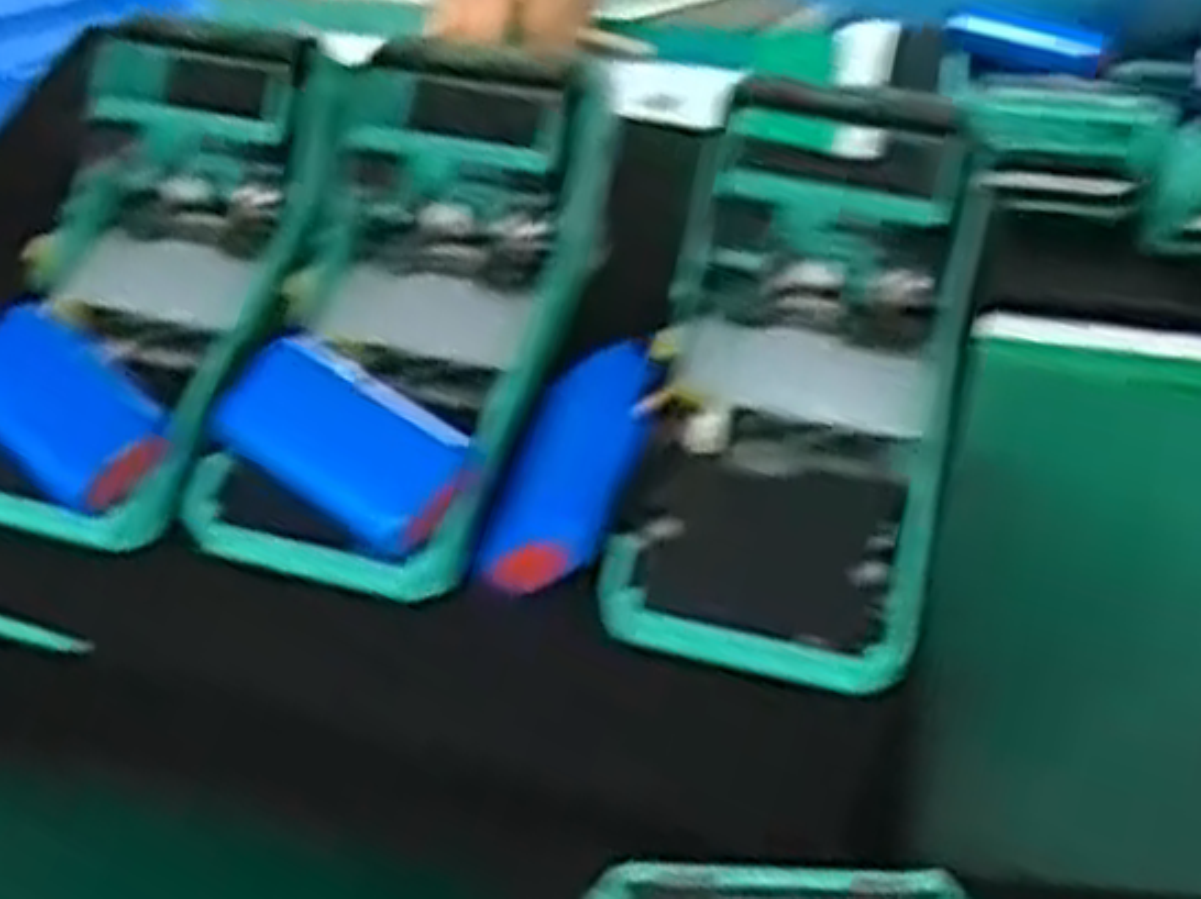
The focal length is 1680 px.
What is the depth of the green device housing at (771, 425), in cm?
45.4
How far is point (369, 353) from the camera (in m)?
0.455
